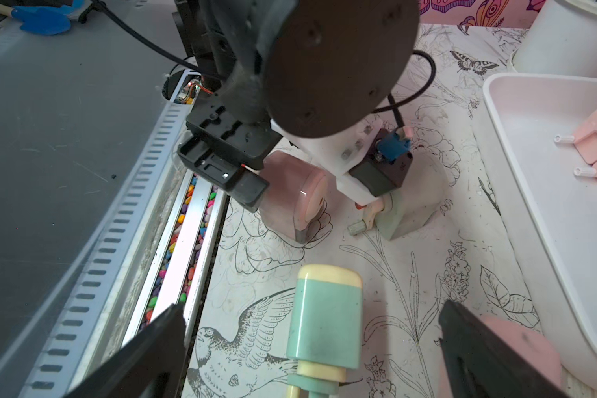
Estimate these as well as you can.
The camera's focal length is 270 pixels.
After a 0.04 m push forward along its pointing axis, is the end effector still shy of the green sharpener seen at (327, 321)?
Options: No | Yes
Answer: Yes
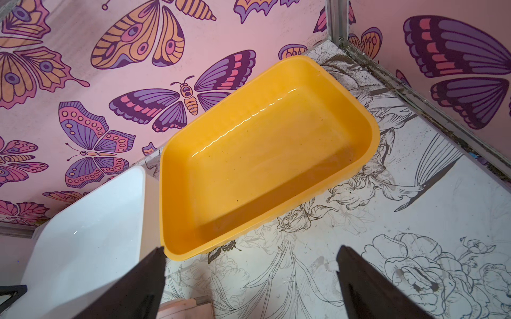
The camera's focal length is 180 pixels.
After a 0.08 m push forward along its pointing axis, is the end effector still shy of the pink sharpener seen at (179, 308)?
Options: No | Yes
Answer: No
